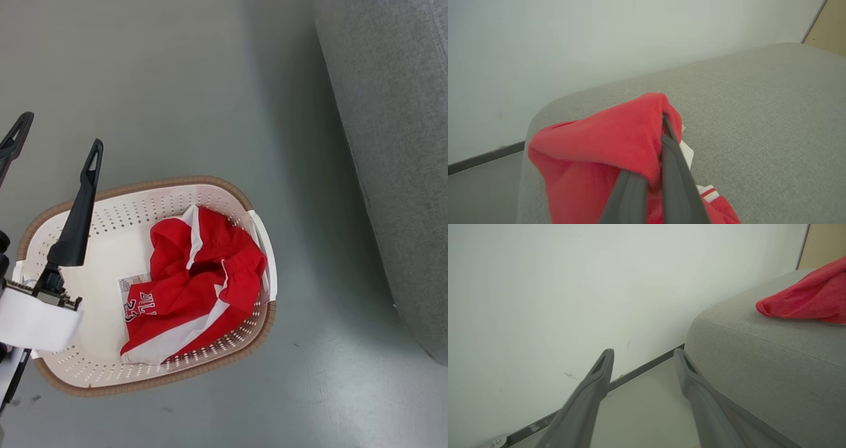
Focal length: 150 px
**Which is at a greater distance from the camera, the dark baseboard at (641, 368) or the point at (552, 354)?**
the dark baseboard at (641, 368)

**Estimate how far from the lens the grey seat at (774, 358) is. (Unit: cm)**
34.5 centimetres

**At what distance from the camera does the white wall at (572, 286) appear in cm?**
50.9 centimetres

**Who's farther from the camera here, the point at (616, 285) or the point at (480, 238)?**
the point at (616, 285)

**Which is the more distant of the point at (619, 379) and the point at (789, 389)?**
the point at (619, 379)

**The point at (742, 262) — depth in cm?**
99.7 centimetres

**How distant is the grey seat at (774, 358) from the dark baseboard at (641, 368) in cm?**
58.6 centimetres

